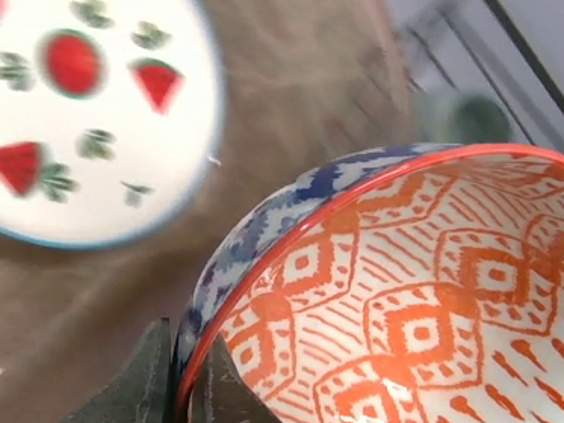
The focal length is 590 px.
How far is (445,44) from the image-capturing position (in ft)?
1.825

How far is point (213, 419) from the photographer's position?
8.3 centimetres

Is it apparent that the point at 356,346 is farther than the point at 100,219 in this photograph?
No

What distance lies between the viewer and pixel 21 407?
0.345m

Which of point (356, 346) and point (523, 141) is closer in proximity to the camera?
point (356, 346)

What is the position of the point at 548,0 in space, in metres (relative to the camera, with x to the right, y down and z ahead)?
(0.206, -0.163, 0.503)

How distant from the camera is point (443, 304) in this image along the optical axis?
0.182 meters

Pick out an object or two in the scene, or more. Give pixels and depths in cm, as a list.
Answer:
- red-patterned bowl [445,310]: 18.2 cm
- white strawberry plate [44,68]: 34.2 cm

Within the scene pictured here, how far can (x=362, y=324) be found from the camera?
183mm

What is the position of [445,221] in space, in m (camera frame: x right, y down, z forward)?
(0.044, 0.003, 0.169)

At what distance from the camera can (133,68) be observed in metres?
0.374

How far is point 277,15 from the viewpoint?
1.694 ft

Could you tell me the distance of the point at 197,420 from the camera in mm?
84

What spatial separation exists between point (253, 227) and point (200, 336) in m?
0.025

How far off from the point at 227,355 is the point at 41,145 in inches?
10.16

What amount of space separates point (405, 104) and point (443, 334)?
0.371 m

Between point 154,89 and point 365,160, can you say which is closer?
point 365,160

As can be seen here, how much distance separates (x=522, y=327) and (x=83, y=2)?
31.3 centimetres
